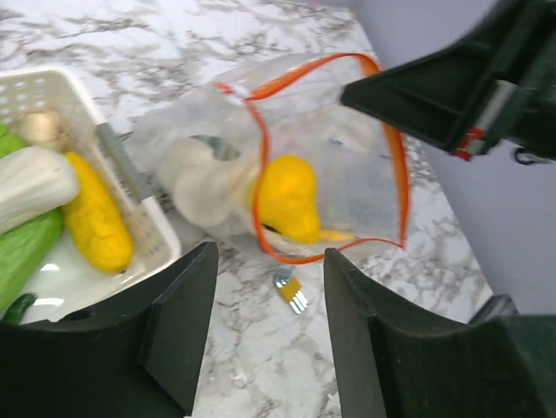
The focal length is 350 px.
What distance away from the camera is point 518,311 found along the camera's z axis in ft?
2.479

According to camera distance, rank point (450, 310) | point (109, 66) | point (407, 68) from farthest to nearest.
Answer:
point (450, 310)
point (109, 66)
point (407, 68)

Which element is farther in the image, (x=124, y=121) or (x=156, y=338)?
(x=124, y=121)

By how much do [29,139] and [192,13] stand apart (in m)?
0.337

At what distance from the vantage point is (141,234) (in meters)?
0.344

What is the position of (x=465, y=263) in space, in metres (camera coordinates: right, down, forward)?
(0.392, 0.113, 0.717)

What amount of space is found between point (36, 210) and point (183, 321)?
0.826 ft

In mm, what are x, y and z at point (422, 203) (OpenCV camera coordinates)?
(295, -11, 703)

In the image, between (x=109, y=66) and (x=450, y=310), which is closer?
(x=109, y=66)

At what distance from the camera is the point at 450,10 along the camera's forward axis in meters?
0.696

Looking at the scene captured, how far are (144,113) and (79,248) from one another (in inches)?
7.65

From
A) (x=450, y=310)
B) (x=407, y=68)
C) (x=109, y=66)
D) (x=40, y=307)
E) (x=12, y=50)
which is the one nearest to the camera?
(x=407, y=68)

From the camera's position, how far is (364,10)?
2.720 ft

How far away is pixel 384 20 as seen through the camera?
80.1 cm

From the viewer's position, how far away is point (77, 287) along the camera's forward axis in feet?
1.103

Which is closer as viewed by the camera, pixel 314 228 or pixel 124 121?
pixel 314 228

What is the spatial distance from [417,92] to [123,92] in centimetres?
35.5

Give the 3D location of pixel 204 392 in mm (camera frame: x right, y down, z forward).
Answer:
(-78, 195, 366)

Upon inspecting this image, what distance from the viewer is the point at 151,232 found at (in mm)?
327

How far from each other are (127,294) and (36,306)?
0.967 feet

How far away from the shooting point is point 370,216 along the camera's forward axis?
22.88 inches

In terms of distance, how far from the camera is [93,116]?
31.5cm

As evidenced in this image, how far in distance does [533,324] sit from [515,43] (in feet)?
0.724
